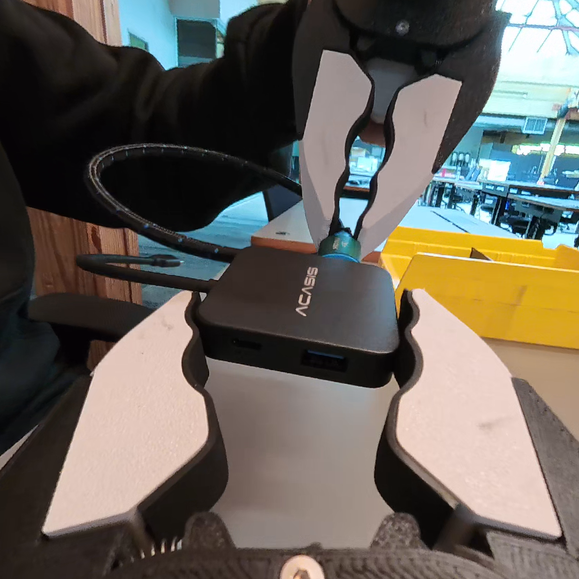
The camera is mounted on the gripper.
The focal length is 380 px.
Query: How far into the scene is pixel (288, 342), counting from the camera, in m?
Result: Approximately 0.104 m
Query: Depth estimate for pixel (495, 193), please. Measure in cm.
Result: Approximately 432.2 cm
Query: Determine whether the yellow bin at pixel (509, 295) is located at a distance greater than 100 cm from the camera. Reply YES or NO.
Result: NO
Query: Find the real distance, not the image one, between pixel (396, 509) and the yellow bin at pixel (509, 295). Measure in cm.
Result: Approximately 44.9 cm
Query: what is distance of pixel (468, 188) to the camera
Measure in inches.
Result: Approximately 198.0 in
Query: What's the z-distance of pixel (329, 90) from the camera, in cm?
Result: Approximately 18.4 cm
